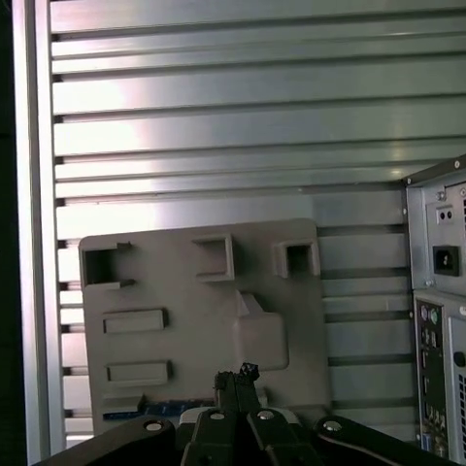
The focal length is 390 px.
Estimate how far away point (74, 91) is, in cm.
36.7
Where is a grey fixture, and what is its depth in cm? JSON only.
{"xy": [191, 290], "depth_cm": 35.0}
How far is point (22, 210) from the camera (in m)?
0.365
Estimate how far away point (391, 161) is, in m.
0.353
